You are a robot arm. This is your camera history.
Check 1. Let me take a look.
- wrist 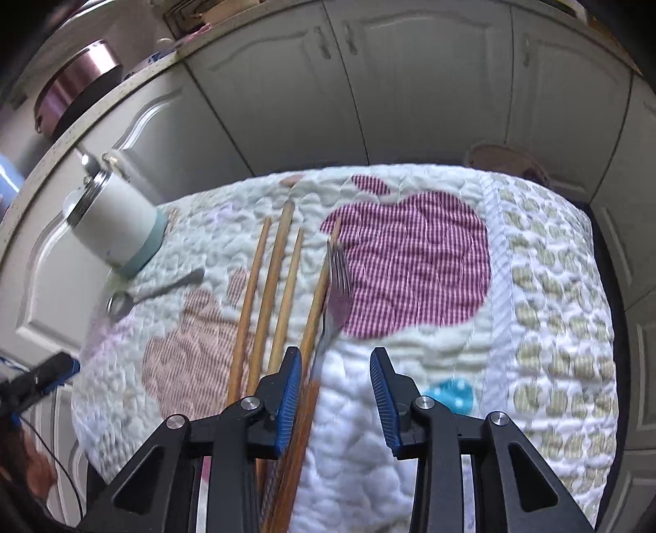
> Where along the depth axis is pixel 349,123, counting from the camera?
64.6 cm
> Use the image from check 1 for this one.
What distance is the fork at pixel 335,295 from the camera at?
16.5 cm
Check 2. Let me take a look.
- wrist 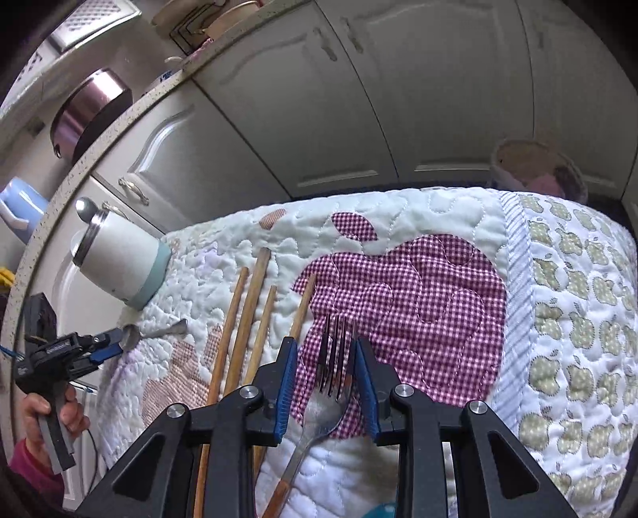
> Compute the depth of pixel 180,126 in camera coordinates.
51.7 cm
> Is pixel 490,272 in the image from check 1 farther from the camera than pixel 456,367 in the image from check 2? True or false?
true
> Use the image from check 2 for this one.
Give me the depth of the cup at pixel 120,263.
22.3 cm
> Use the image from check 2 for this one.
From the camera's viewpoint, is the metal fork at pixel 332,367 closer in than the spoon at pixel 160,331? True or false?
true
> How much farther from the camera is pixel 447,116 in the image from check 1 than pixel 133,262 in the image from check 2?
30.2 cm
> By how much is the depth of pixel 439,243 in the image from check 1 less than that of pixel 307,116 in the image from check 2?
45.3 cm
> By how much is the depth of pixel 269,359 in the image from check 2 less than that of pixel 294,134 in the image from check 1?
57.2 cm
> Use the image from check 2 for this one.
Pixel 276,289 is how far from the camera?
16.7 cm
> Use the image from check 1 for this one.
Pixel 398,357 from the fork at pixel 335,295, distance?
5.7 cm
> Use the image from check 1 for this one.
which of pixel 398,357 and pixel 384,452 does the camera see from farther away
pixel 398,357
